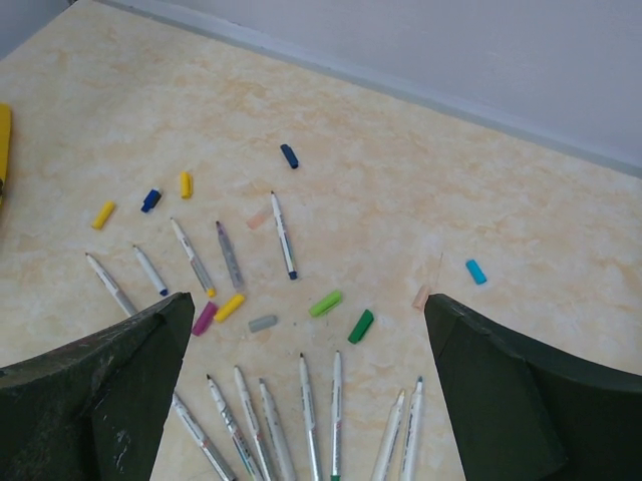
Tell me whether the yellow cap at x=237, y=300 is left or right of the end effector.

Horizontally, the yellow cap at x=237, y=300 is offset from the gripper to the left.

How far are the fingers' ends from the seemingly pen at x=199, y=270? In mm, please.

Straight-line range from the fingertips to the seemingly pen at x=199, y=270: 372 mm.

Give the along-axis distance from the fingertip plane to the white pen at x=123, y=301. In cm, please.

Along where the gripper points, the separation between its tips and the white pen at x=123, y=301 is 17.3 cm.

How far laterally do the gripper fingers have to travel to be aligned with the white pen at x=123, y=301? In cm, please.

The left/right displacement of the white pen at x=123, y=301 relative to the tool tip is 23.6 cm left.

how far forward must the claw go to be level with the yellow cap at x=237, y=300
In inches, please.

The fingertips would draw level with the yellow cap at x=237, y=300 after a forward move of 6.7 in.

